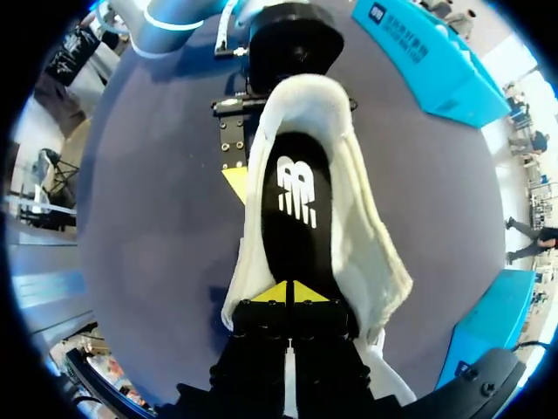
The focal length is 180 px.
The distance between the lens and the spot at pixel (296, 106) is 8.4 cm.
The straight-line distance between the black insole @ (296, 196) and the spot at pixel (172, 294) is 17.6 cm.
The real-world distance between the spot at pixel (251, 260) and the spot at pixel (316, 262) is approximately 6.5 cm.
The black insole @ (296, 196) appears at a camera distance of 14.7 cm.
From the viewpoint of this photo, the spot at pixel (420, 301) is 19.1 cm away.
